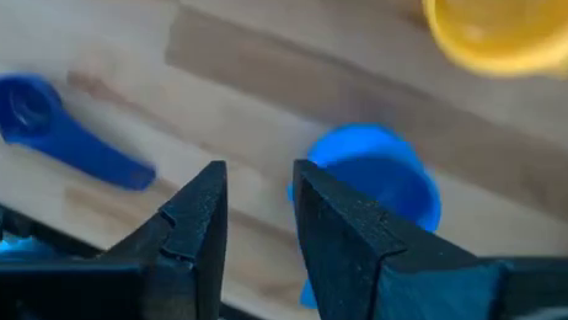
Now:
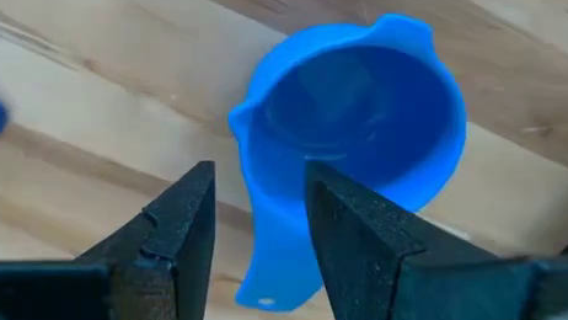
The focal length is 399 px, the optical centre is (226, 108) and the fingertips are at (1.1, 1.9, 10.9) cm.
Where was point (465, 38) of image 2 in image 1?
[463, 133]
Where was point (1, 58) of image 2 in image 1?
[153, 141]
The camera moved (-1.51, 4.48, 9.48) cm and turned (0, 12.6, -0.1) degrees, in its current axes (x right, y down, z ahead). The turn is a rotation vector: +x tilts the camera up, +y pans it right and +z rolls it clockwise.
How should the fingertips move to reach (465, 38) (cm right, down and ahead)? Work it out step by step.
In image 1: (463, 133)
Lens distortion: small
With the camera's turn undone = (463, 133) rotated by (0, -12.6, 0.1) degrees = (356, 131)
Parallax in x = 356 - 465 = -109 px
Pixels from centre = 356 - 226 = 130 px
Depth = (focal length * move right - pixels from centre * move ahead) / parallax = (399 * (-1.51) - 130 * 9.48) / (-109) = (-602.49 - 1232.4) / (-109) = -1834.89 / (-109) = 16.8 cm
Right of the camera = (x - centre x) * depth / focal length = (465 - 226) * 16.8 / 399 = 10.1 cm
Down from the camera = (y - centre y) * depth / focal length = (38 - 108) * 16.8 / 399 = -2.9 cm
Offset = (right, down, depth) - fingertips = (10.1, -2.9, 16.8) - (1.1, 1.9, 10.9) = (9.0, -4.8, 5.9) cm
Would the fingertips close on that exact spot? no
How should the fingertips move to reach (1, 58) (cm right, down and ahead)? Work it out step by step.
In image 1: (153, 141)
Lens distortion: small
With the camera's turn undone = (153, 141) rotated by (0, -12.6, 0.1) degrees = (57, 143)
Parallax in y = 143 - 58 = 85 px
Pixels from centre = 143 - 108 = 35 px
Depth = (focal length * move down - pixels from centre * move ahead) / parallax = (399 * 4.48 - 35 * 9.48) / 85 = (1787.52 - 331.8) / 85 = 1455.72 / 85 = 17.1 cm
Right of the camera = (x - centre x) * depth / focal length = (1 - 226) * 17.1 / 399 = -9.6 cm
Down from the camera = (y - centre y) * depth / focal length = (58 - 108) * 17.1 / 399 = -2.1 cm
Offset = (right, down, depth) - fingertips = (-9.6, -2.1, 17.1) - (1.1, 1.9, 10.9) = (-10.7, -4.0, 6.2) cm
Would the fingertips close on that exact spot? no
